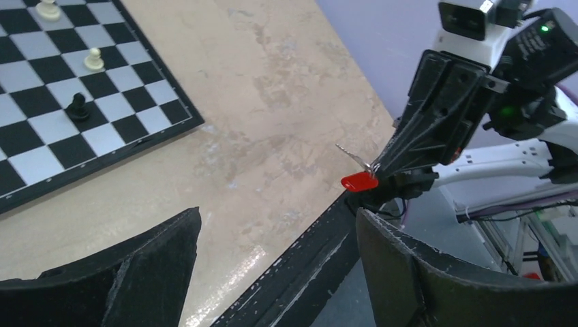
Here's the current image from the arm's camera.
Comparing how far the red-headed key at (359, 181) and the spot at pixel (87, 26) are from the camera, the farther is the spot at pixel (87, 26).
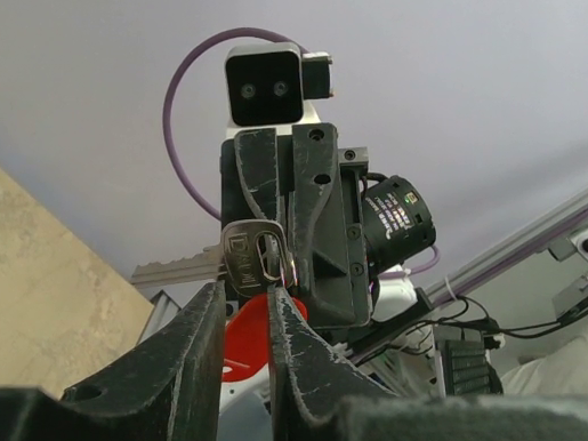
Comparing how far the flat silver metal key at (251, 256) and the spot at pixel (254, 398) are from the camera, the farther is the spot at pixel (254, 398).
